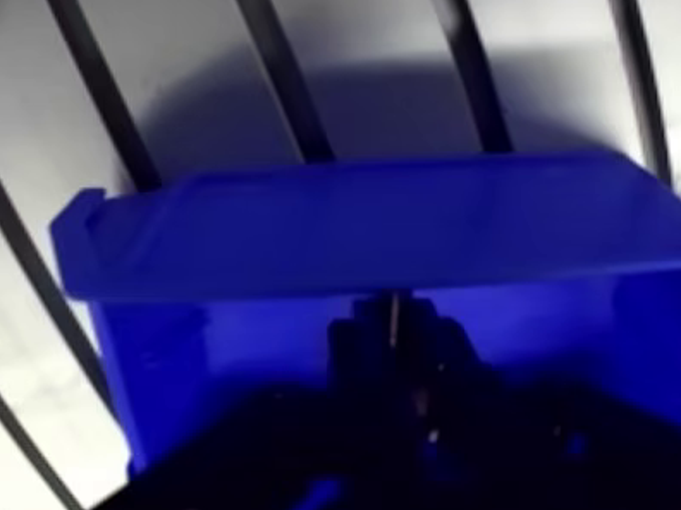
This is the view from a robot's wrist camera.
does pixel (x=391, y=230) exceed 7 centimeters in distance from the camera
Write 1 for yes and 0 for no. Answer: 1
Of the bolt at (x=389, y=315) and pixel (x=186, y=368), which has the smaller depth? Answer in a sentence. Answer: The nearer one is the bolt at (x=389, y=315).
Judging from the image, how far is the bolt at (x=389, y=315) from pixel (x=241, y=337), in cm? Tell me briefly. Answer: 6.4 centimeters
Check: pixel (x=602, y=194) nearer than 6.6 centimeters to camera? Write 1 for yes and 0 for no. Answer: 0
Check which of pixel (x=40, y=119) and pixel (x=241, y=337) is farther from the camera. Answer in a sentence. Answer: That's pixel (x=241, y=337).
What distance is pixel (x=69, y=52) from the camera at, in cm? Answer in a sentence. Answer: I'd say 17.1 centimeters.
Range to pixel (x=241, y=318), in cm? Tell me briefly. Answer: Maybe 20.8 centimeters.
